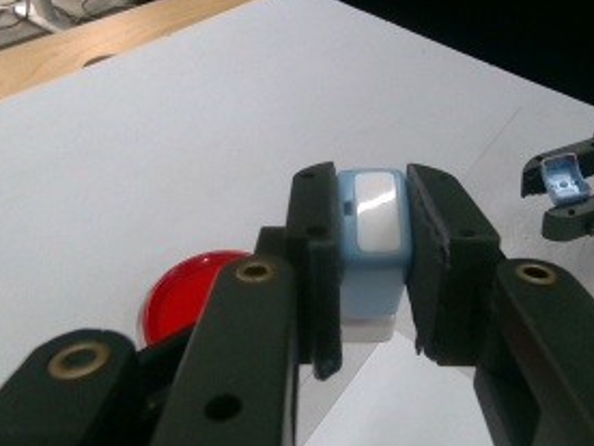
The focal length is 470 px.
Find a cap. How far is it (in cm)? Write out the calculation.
Position in the image: (562, 177)
Edges: (544, 185), (579, 174)
Apparent size = √((579 − 544)² + (185 − 174)²) = 37 px
Physical size ≈ 1.8 cm
Distance = focal length × physical size ÷ apparent size = 470 × 1.8 ÷ 37 = 22.9 cm
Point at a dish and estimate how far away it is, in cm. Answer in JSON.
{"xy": [184, 298], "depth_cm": 22.8}
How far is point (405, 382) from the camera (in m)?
0.23
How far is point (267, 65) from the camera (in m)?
0.41
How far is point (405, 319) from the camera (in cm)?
25.4
